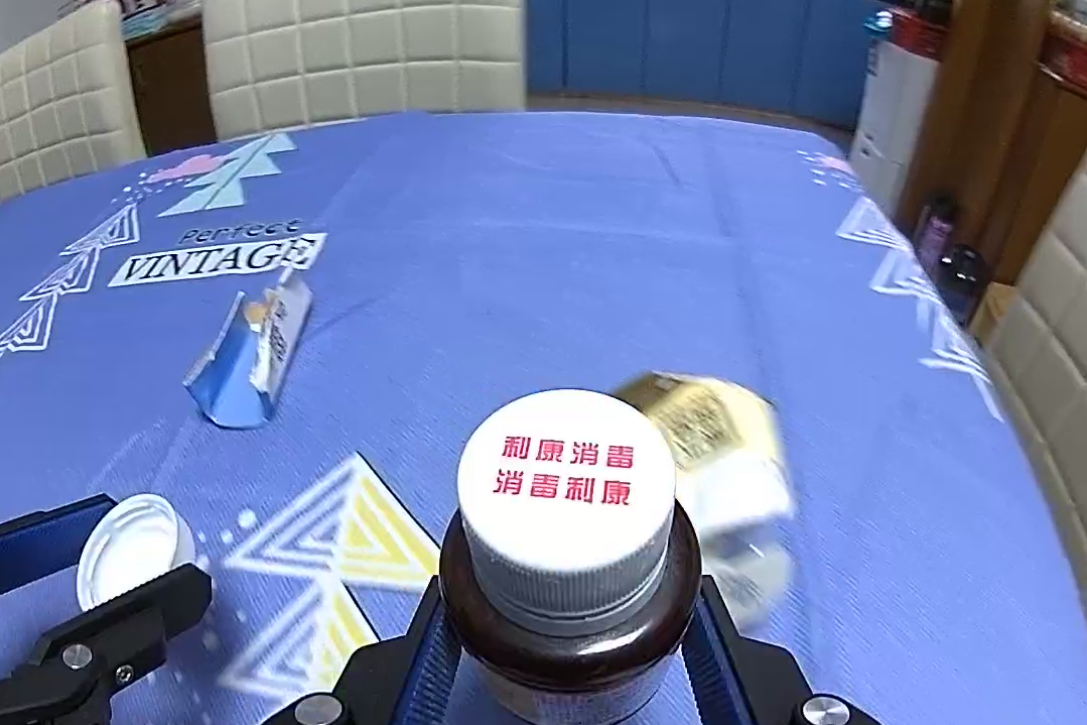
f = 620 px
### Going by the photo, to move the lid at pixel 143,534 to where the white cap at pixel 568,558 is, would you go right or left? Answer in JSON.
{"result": "right"}

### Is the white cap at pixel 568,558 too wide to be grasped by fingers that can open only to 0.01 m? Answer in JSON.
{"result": true}

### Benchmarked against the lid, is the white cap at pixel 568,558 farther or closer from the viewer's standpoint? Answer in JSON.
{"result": "closer"}

